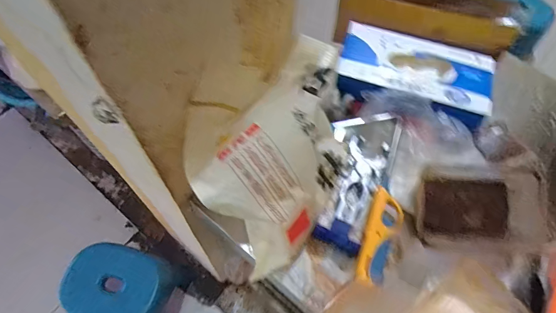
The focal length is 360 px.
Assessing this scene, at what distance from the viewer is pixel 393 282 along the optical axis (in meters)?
0.494

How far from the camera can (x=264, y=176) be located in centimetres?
39.7

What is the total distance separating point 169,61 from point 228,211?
0.168 metres

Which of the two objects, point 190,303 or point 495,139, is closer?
point 495,139

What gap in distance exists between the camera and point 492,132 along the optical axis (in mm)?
583

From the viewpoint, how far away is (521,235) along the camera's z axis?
1.676 ft

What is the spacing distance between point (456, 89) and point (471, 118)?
0.164 feet

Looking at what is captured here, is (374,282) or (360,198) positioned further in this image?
(360,198)

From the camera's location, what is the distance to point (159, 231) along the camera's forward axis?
1.290 m

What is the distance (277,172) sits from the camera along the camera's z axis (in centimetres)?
40.2

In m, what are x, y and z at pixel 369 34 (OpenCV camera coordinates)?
(0.154, -0.204, 0.612)

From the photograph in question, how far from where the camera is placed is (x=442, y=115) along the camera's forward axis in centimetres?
54.8

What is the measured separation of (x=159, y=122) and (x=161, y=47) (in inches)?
3.06

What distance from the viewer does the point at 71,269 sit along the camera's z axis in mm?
989

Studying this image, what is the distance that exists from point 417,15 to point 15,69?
2.158 ft

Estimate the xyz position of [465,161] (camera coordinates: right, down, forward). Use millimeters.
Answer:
(286, 8, 555)

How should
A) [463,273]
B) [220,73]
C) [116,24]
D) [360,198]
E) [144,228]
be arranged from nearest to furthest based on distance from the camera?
[116,24] → [220,73] → [463,273] → [360,198] → [144,228]

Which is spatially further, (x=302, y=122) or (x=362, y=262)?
(x=362, y=262)

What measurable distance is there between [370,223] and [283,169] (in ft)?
0.575

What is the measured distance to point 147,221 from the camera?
1284 millimetres

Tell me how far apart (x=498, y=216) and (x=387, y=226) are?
0.158m

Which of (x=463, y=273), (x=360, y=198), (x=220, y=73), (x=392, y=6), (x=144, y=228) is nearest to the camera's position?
(x=220, y=73)

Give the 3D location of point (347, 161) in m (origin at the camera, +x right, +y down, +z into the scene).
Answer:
(0.106, 0.007, 0.554)
